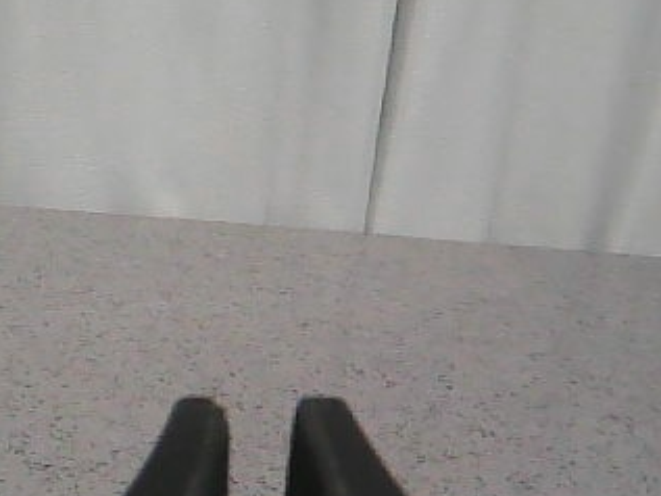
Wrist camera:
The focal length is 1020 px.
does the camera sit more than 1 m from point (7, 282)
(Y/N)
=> N
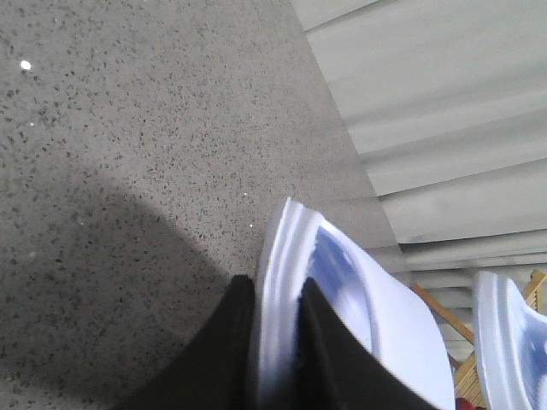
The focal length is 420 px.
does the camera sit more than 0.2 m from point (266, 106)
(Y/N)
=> Y
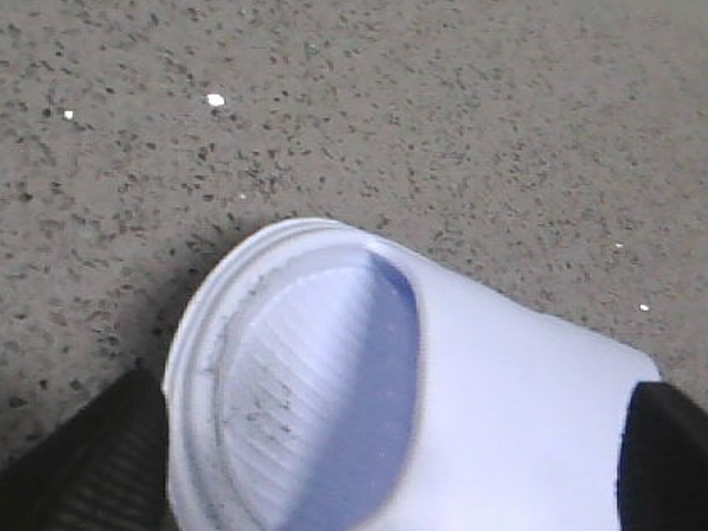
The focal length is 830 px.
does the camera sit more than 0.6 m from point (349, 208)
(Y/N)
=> N
